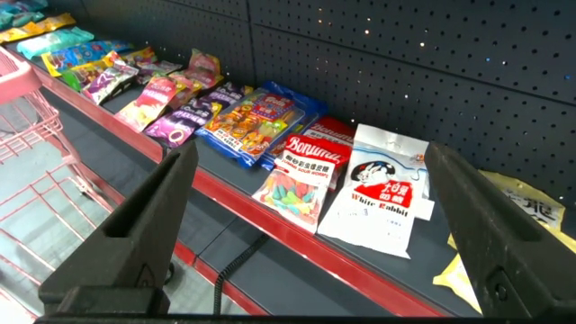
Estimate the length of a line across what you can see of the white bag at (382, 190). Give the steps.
Actual span ≈ 13.6 cm
Edges: (345, 179), (432, 207)
Span in the image = sqrt((432 - 345)^2 + (207 - 179)^2) = 91 px
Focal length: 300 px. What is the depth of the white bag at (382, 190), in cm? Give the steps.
Depth = focal length * actual span / span in the image = 300 * 13.6 / 91 = 44.8 cm
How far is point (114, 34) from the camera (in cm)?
105.3
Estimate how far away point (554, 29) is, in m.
0.388
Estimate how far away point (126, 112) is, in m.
0.701
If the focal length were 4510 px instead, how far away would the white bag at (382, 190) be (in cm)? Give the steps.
Depth = focal length * actual span / span in the image = 4510 * 13.6 / 91 = 674.0 cm
